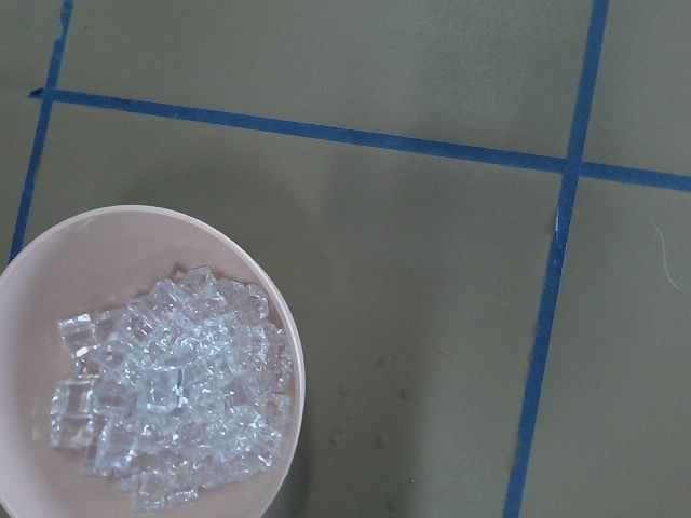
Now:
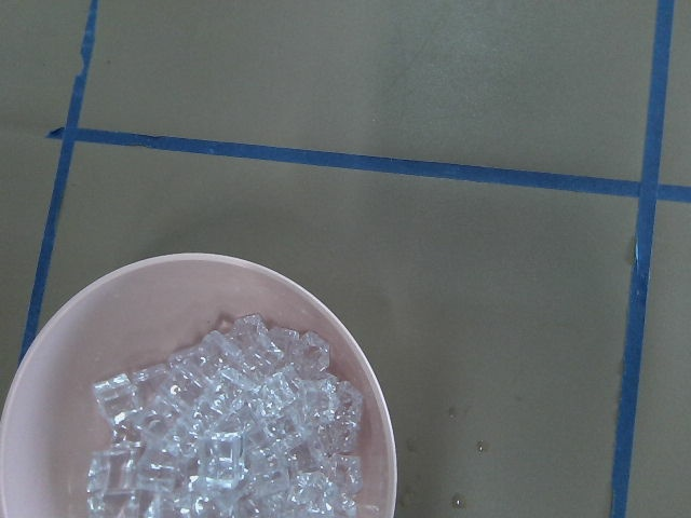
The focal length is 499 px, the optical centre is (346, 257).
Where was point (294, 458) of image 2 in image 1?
[231, 393]
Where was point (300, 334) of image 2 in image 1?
[244, 285]
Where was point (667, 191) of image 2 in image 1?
[589, 168]
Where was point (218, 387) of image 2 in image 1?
[165, 328]
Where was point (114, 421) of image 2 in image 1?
[76, 355]
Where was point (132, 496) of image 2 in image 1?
[89, 420]
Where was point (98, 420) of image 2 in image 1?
[63, 354]
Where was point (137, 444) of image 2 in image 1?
[96, 376]
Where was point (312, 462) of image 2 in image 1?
[247, 398]
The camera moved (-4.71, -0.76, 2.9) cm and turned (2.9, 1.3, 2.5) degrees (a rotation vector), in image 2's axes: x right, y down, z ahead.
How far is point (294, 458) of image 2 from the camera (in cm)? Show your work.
Match in image 1: (231, 393)
Lens distortion: small
Corrected for the turn = (231, 393) rotated by (-2.9, -1.3, -2.5) degrees = (224, 427)
Shift in x = 224 - 294 = -70 px
Pixels from centre = 224 - 346 = -122 px
Depth = (focal length · move right - pixels from centre · move ahead) / shift = (499 · (-4.71) - (-122) · 2.9) / (-70) = (-2350.29 - (-353.8)) / (-70) = -1996.49 / (-70) = 28.5 cm
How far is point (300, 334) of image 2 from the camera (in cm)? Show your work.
Match in image 1: (244, 285)
Lens distortion: small
Corrected for the turn = (244, 285) rotated by (-2.9, -1.3, -2.5) degrees = (234, 315)
Shift in x = 234 - 300 = -66 px
Pixels from centre = 234 - 346 = -112 px
Depth = (focal length · move right - pixels from centre · move ahead) / shift = (499 · (-4.71) - (-112) · 2.9) / (-66) = (-2350.29 - (-324.8)) / (-66) = -2025.49 / (-66) = 30.7 cm
